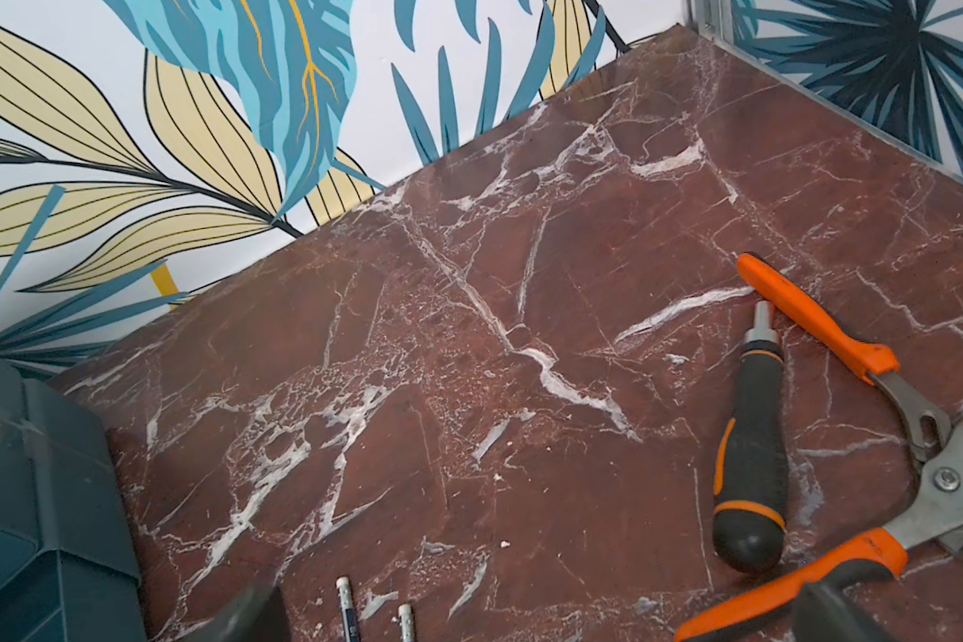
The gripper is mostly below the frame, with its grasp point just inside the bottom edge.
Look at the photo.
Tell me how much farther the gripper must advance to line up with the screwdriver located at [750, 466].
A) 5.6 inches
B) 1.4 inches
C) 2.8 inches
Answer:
A) 5.6 inches
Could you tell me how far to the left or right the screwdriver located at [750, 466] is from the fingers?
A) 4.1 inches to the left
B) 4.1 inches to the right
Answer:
B) 4.1 inches to the right
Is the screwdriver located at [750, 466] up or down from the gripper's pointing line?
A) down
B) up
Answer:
A) down
